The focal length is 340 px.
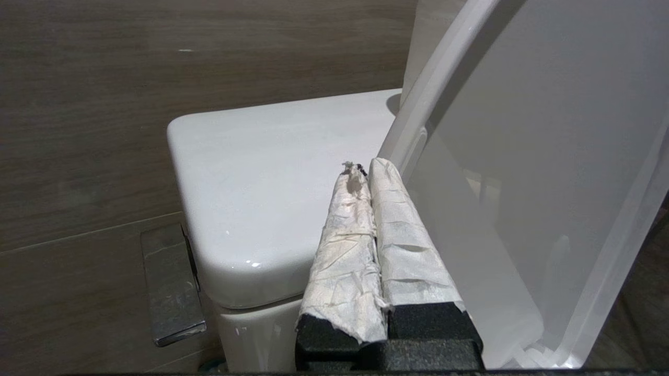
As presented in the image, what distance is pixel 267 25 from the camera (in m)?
0.34

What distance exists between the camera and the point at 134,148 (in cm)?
35.2

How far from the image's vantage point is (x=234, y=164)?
19.3cm

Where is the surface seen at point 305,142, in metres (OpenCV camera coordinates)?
(-0.019, -0.032, 0.219)

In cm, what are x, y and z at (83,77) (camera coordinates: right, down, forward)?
(-21.7, -10.0, 29.2)

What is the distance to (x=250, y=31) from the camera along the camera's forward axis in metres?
0.34

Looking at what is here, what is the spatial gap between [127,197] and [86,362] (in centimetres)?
30.2

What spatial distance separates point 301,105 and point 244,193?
0.12 m

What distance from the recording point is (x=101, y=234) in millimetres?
394

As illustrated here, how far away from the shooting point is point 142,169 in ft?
1.22

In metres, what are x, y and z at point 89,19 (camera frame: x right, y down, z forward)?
(-0.197, -0.139, 0.271)

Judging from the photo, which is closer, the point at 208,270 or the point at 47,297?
the point at 208,270

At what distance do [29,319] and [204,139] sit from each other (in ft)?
1.30

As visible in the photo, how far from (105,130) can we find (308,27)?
0.23 metres

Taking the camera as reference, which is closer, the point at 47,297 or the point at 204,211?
the point at 204,211

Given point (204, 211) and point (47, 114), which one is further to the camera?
point (47, 114)

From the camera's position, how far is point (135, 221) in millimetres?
406

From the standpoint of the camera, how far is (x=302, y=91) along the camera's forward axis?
41.5 cm

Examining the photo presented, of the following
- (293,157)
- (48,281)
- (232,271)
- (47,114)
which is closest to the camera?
(232,271)

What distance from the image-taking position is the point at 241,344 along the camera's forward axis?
0.556ft

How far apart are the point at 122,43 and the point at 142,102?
0.184 ft

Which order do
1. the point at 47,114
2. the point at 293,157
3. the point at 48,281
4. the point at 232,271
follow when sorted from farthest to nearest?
the point at 48,281
the point at 47,114
the point at 293,157
the point at 232,271

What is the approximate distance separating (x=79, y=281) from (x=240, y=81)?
31.9 cm
